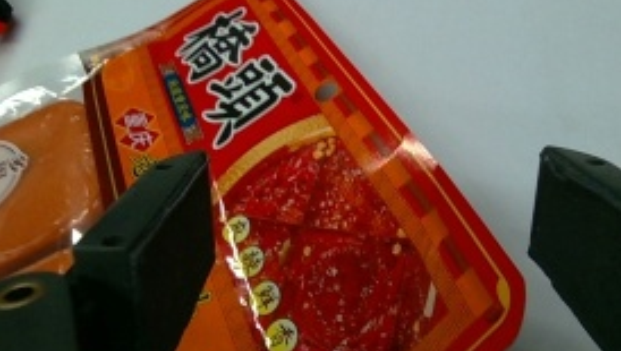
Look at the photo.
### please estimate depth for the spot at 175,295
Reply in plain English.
Measured from the camera, the spot at 175,295 is 7.9cm away.

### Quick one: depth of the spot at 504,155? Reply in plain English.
From where the picture was taken, the spot at 504,155 is about 14.8cm away.

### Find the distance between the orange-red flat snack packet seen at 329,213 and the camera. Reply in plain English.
The camera's distance to the orange-red flat snack packet seen at 329,213 comes out to 12.9cm.

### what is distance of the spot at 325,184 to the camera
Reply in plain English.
The range from the camera to the spot at 325,184 is 13.4cm.

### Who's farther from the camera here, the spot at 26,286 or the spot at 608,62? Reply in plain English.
Comparing how far the spot at 26,286 and the spot at 608,62 are from the camera, the farther is the spot at 608,62.

